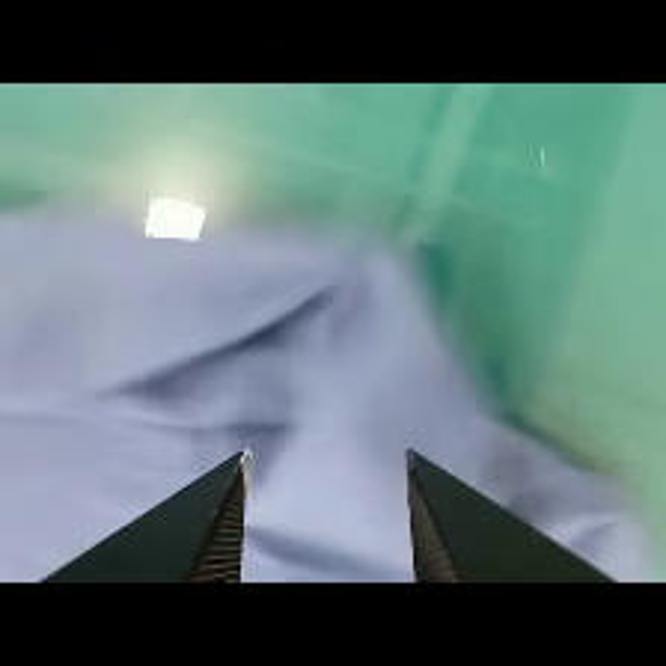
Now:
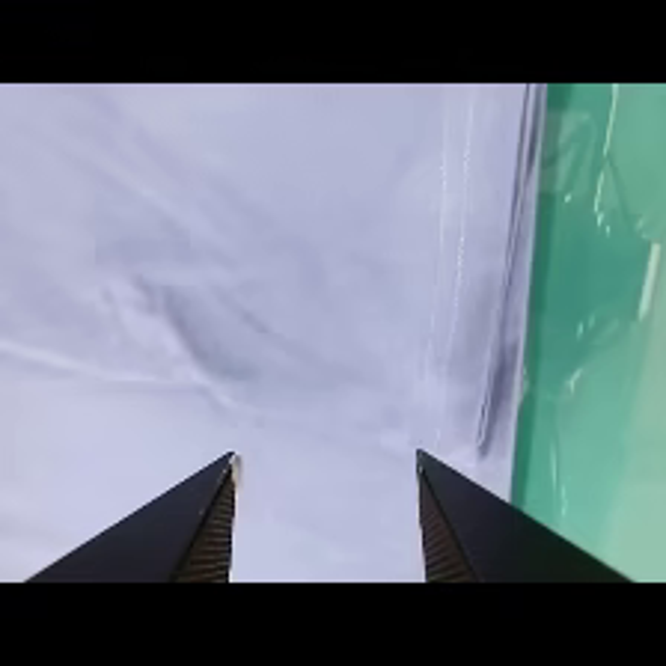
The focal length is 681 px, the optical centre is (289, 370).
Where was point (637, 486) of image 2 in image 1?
out of view
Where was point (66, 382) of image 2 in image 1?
out of view
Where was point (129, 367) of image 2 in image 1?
out of view
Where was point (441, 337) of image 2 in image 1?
out of view
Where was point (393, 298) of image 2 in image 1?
out of view
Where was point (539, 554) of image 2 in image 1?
on the gripper
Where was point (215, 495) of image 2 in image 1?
on the gripper
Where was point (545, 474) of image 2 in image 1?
out of view
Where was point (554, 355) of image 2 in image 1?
out of view
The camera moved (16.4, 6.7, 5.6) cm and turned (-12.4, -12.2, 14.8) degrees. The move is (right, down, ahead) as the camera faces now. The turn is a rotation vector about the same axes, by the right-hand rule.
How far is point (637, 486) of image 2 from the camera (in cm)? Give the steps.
Same point in image 1: out of view, so can't triangulate
Depth by eye ≈ 24.1 cm
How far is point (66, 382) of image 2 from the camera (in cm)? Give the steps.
Same point in image 1: out of view, so can't triangulate
Depth by eye ≈ 29.9 cm
